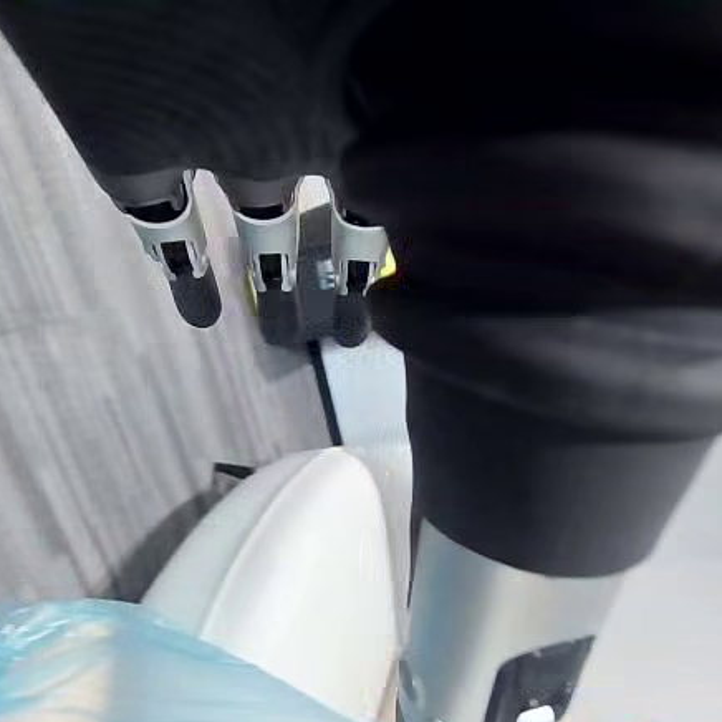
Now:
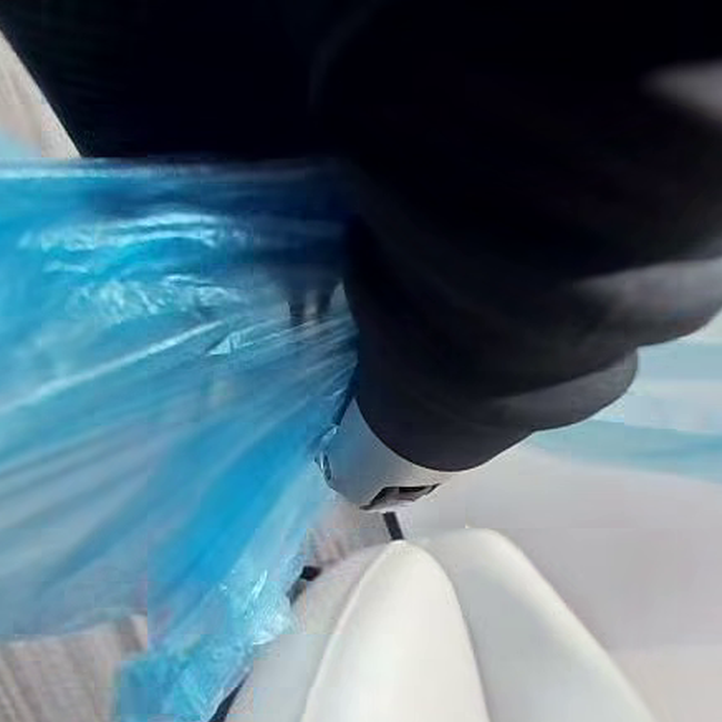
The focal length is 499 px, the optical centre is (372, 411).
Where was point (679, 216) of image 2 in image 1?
on the gripper
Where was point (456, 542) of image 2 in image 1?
[394, 449]
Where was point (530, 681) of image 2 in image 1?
hidden
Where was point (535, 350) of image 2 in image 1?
on the gripper
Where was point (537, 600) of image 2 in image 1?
hidden
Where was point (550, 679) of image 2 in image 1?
hidden
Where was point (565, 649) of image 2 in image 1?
hidden
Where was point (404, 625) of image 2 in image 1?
[333, 521]
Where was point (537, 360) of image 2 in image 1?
on the gripper
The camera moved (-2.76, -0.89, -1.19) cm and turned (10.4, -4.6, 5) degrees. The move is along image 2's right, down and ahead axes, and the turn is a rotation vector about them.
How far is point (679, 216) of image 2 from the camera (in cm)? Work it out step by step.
In image 1: it moves with the camera, so can't triangulate
Estimated depth ~ 6.8 cm
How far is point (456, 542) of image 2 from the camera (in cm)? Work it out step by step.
In image 1: (394, 449)
Lens distortion: small
Without the rotation = (394, 449) rotated by (-10.4, 4.6, -5) degrees = (443, 539)
Shift in x = 443 - 456 = -13 px
Pixels from centre = 443 - 372 = 71 px
Depth = (focal length * move right - pixels from centre * move ahead) / shift = (499 * (-2.76) - 71 * (-1.19)) / (-13) = (-1377.24 - (-84.49)) / (-13) = -1292.75 / (-13) = 99.4 cm
